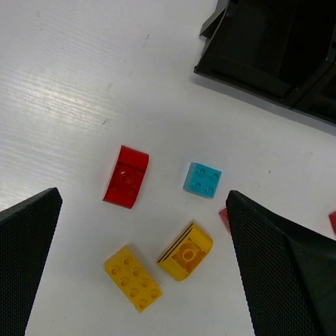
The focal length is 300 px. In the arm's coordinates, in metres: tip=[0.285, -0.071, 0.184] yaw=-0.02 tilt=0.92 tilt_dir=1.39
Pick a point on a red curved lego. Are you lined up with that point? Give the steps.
Red curved lego: pixel (126, 176)
Spot straight below the gripper: (116, 180)
Gap right in the picture ~ 0.010 m
Gap up in the picture ~ 0.004 m
Picture right, in the arm's axes = (cos(yaw), sin(yaw)) = (cos(-0.02), sin(-0.02)) = (1.000, -0.020)
Picture up, in the arm's axes = (-sin(yaw), cos(yaw)) = (0.020, 1.000)
Move = gap right * picture right + gap up * picture up = 0.010 * (1.000, -0.020) + 0.004 * (0.020, 1.000) = (0.010, 0.004) m
Target = tip + move = (0.285, -0.071) + (0.010, 0.004) = (0.295, -0.067) m
Length of the move = sqrt(0.010**2 + 0.004**2) = 0.011 m
Lined up (within 0.02 m)? 0.011 < 0.02, so yes
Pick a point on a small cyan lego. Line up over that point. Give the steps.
Small cyan lego: pixel (202, 180)
Spot straight below the gripper: (116, 180)
Gap right in the picture ~ 0.093 m
Gap up in the picture ~ 0.001 m
Picture right, in the arm's axes = (cos(yaw), sin(yaw)) = (cos(-0.02), sin(-0.02)) = (1.000, -0.020)
Picture up, in the arm's axes = (-sin(yaw), cos(yaw)) = (0.020, 1.000)
Move = gap right * picture right + gap up * picture up = 0.093 * (1.000, -0.020) + 0.001 * (0.020, 1.000) = (0.093, -0.001) m
Target = tip + move = (0.285, -0.071) + (0.093, -0.001) = (0.378, -0.072) m
Length of the move = sqrt(0.093**2 + (-0.001)**2) = 0.093 m
Lined up already (within 0.02 m)? 0.093 >= 0.02, so no
